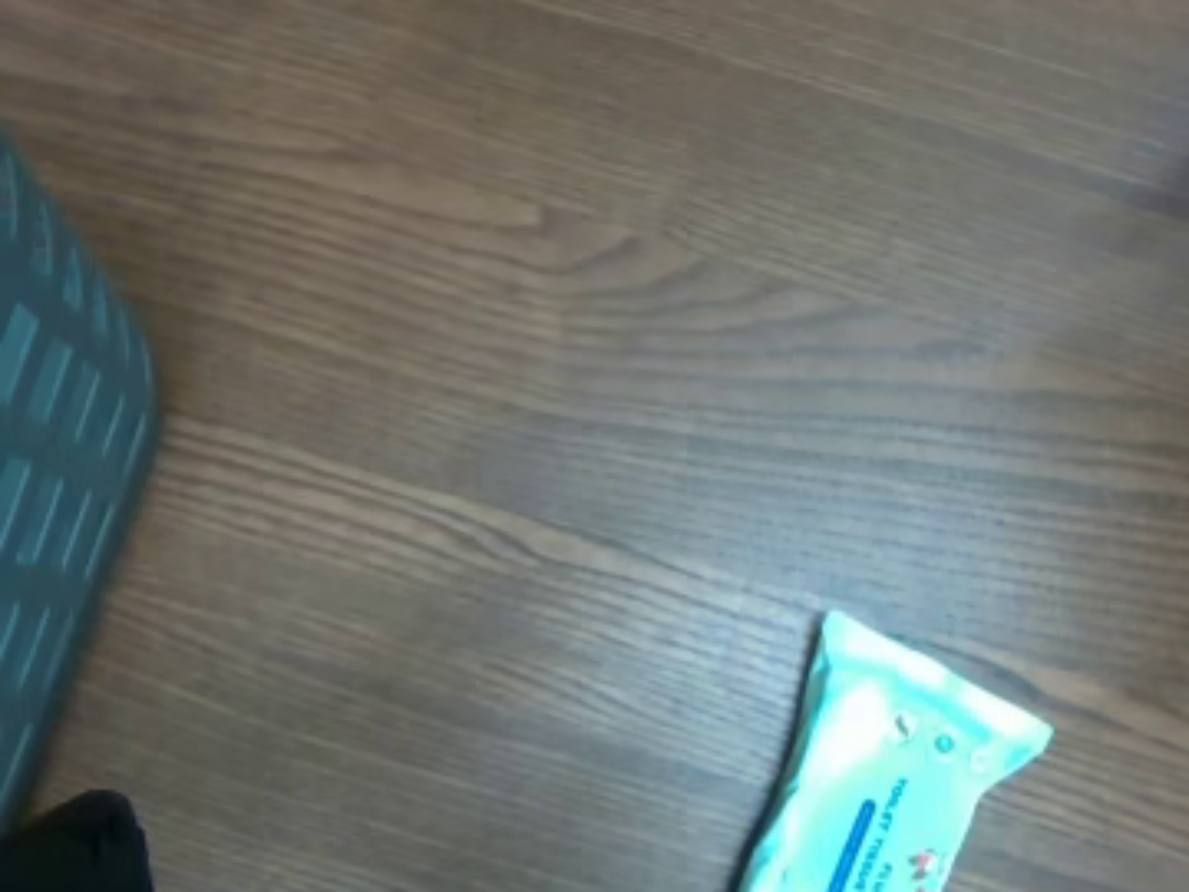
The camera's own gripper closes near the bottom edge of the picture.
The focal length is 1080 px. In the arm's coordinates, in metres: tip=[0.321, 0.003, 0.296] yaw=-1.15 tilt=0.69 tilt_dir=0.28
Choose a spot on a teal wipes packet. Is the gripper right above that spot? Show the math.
Teal wipes packet: pixel (909, 738)
Going straight down, the gripper lands at: (592, 758)
Offset right in the image ≈ 0.109 m
Offset up in the image ≈ 0.008 m
Image right, in the arm's axes = (cos(yaw), sin(yaw)) = (cos(-1.15), sin(-1.15)) = (0.408, -0.913)
Image up, in the arm's axes = (-sin(yaw), cos(yaw)) = (0.913, 0.408)
Move = offset right × image right + offset up × image up = 0.109 × (0.408, -0.913) + 0.008 × (0.913, 0.408) = (0.052, -0.096) m
New position = tip + move = (0.321, 0.003) + (0.052, -0.096) = (0.373, -0.093) m
Length of the move = √(0.052² + (-0.096)²) = 0.109 m
Lined up (within 0.02 m)? 0.109 ≥ 0.02, so no
